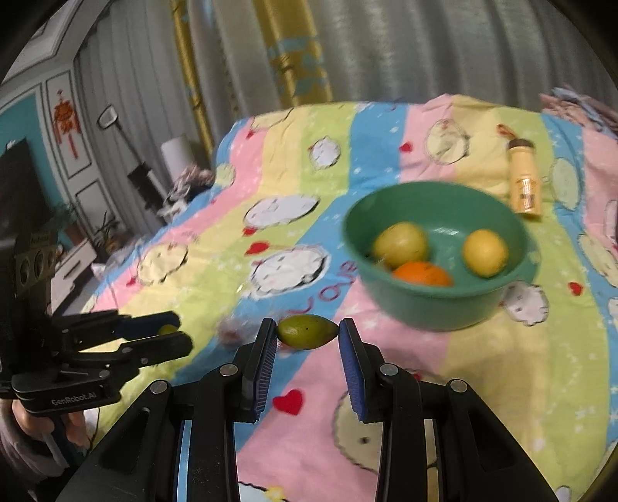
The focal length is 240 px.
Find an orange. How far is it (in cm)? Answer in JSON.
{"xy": [417, 272], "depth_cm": 18.4}
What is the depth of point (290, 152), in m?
0.552
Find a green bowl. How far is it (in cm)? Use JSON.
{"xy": [449, 211], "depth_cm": 27.7}
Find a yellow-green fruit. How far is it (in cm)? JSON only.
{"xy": [305, 331], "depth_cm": 11.3}
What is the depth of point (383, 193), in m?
0.290
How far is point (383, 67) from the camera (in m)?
0.621
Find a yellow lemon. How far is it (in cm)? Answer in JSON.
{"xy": [486, 251], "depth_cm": 20.5}
